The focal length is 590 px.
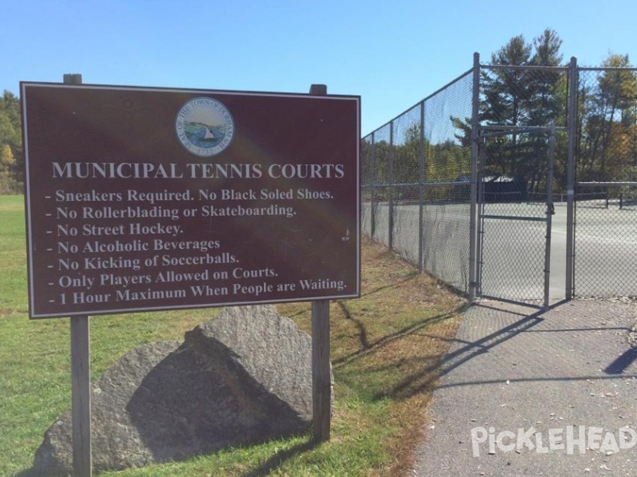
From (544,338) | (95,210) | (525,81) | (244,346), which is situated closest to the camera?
(95,210)

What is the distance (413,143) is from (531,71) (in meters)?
3.20

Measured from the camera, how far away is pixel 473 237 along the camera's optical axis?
7.34 m

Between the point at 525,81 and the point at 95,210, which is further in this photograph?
the point at 525,81

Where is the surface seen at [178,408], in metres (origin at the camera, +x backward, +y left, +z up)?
(-4.15, 0.97, -1.18)

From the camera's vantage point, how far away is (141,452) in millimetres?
3820

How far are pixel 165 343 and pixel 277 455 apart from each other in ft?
4.62

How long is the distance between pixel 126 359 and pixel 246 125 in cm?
198

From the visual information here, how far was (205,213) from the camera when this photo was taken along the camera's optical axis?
351 cm

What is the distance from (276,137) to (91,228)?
3.90 feet

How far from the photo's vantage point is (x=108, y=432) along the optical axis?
384 centimetres

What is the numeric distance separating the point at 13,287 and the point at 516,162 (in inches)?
353

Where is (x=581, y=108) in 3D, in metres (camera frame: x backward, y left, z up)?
(-7.94, -3.54, 1.74)

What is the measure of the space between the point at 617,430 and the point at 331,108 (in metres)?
2.75

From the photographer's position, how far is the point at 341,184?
381cm

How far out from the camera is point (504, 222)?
18330mm

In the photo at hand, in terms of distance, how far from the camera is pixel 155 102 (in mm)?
3364

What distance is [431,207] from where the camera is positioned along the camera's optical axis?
31.8 feet

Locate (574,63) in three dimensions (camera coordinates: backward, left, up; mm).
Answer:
(-6929, -3000, 2052)

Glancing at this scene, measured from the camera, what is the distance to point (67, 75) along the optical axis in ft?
10.7

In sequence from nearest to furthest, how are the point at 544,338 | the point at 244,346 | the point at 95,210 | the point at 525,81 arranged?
the point at 95,210 < the point at 244,346 < the point at 544,338 < the point at 525,81

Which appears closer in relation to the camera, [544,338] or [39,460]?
[39,460]
